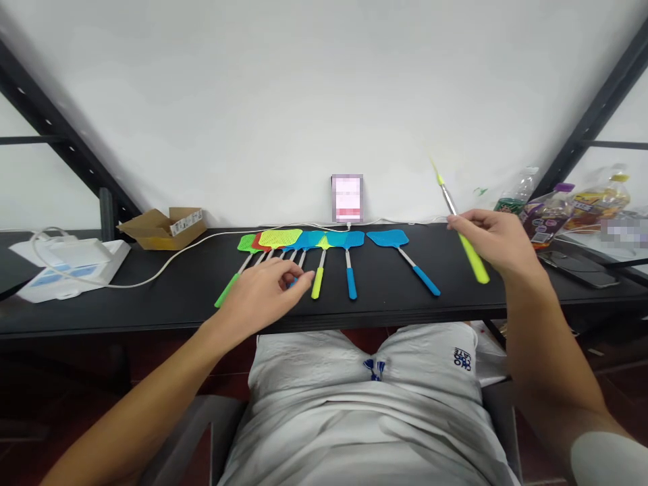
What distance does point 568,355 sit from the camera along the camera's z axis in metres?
0.203

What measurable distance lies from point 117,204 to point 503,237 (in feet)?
2.755

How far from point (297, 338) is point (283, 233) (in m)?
0.335

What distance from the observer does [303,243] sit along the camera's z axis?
1.807ft

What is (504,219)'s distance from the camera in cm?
22.9

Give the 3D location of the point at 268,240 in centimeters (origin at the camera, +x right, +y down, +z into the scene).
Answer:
(-13.3, -0.8, 57.2)

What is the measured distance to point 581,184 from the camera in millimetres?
526

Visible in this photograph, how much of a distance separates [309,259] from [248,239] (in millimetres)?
196

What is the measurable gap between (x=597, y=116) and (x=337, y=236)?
0.703 metres

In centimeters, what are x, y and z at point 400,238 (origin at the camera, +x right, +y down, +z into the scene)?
(20.6, -1.7, 54.5)

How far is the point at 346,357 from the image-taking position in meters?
0.426

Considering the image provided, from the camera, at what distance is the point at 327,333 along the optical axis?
0.506 metres

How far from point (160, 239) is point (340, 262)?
440 millimetres

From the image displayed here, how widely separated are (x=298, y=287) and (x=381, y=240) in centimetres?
33.5

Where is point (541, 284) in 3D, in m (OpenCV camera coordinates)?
(0.244, 0.061, 0.205)

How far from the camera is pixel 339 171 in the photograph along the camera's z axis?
2.145 feet

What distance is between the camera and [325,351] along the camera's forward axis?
1.462 ft

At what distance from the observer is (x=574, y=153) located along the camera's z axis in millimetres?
450
